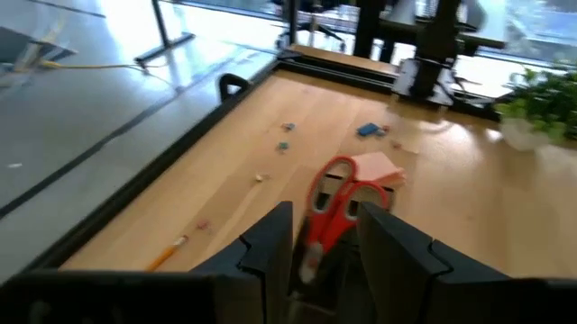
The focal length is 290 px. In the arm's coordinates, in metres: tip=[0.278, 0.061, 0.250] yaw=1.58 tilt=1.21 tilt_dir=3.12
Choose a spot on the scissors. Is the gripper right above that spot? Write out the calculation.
Scissors: at (333, 209)
Where the gripper would land: below the image
Gap right in the image ≈ 0.043 m
Gap up in the image ≈ 0.132 m
Image right, in the arm's axes = (cos(yaw), sin(yaw)) = (cos(1.58), sin(1.58)) = (-0.009, 1.000)
Image up, in the arm's axes = (-sin(yaw), cos(yaw)) = (-1.000, -0.009)
Move = gap right × image right + gap up × image up = 0.043 × (-0.009, 1.000) + 0.132 × (-1.000, -0.009) = (-0.132, 0.042) m
New position = tip + move = (0.278, 0.061) + (-0.132, 0.042) = (0.146, 0.103) m
Length of the move = √((-0.132)² + 0.042²) = 0.139 m
Lined up (within 0.02 m)? 0.139 ≥ 0.02, so no
